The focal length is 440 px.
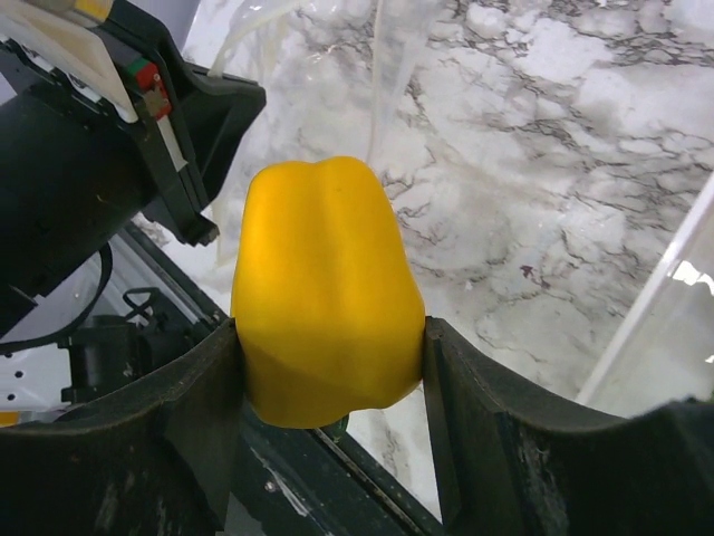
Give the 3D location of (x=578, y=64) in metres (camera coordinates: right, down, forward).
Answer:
(0.157, -0.149, 0.311)

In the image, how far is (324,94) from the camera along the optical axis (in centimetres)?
43.6

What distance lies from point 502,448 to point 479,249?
0.954 ft

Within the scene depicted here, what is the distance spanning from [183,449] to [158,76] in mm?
121

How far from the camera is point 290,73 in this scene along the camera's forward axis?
0.461 m

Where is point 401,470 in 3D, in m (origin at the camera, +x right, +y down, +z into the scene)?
(0.035, 0.171, 0.373)

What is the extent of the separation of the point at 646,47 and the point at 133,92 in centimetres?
31.7

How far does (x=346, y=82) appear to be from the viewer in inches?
16.57

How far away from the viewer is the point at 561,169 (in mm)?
314

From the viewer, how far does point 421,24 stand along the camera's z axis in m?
0.381

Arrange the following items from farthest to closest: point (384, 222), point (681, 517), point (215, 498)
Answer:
1. point (384, 222)
2. point (215, 498)
3. point (681, 517)

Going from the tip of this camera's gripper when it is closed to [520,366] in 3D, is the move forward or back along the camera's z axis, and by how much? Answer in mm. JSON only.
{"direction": "forward", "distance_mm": 175}

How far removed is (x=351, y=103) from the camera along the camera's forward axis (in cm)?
41.7

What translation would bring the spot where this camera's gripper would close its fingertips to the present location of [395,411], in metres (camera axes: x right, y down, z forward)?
(0.036, 0.102, 0.230)

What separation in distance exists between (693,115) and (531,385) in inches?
11.19

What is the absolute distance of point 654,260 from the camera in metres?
0.282

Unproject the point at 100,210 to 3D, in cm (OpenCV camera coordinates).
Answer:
(-9.7, -2.3, 16.2)

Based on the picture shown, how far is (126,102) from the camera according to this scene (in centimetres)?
13.9

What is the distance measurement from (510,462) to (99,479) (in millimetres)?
55

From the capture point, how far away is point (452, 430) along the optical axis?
0.326 ft

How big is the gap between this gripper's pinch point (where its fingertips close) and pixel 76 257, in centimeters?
10.6

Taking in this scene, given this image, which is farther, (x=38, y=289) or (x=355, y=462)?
(x=355, y=462)

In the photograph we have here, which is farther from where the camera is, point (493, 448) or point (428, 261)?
point (428, 261)

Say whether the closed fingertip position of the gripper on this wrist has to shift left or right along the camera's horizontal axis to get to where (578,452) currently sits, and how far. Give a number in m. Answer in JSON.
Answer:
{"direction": "right", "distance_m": 0.030}

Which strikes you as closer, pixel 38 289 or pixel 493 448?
pixel 493 448

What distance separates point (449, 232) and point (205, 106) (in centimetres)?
21.9

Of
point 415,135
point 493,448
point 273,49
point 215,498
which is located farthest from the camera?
point 273,49
